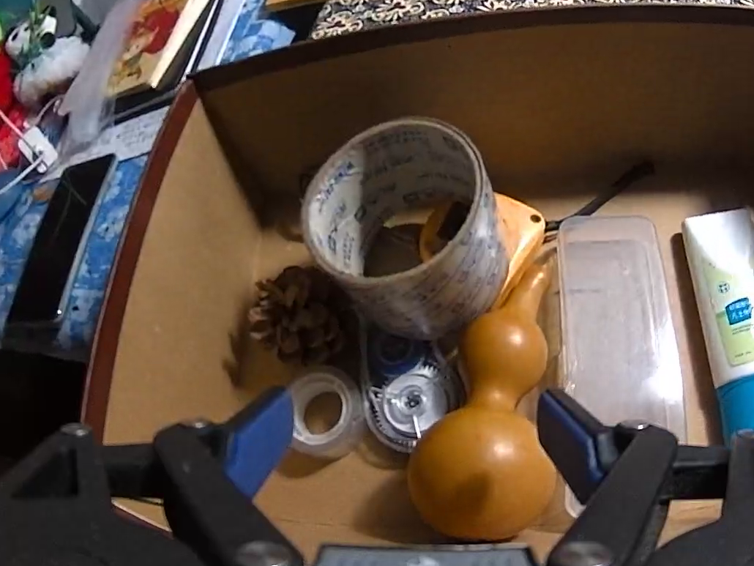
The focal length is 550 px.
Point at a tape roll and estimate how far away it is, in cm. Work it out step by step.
Pixel: (400, 166)
Edge pixels: (361, 133), (455, 330)
Size in the image = √((455 - 361)² + (330 - 133)²) = 218 px
Actual size ≈ 9.8 cm
Depth = focal length × actual size / size in the image = 550 × 9.8 / 218 = 24.7 cm
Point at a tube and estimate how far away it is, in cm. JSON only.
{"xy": [725, 255], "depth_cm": 24.2}
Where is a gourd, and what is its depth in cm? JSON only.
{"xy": [481, 477], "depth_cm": 18.6}
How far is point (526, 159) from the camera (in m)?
0.294
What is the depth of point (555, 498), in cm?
20.6
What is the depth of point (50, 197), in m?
0.412
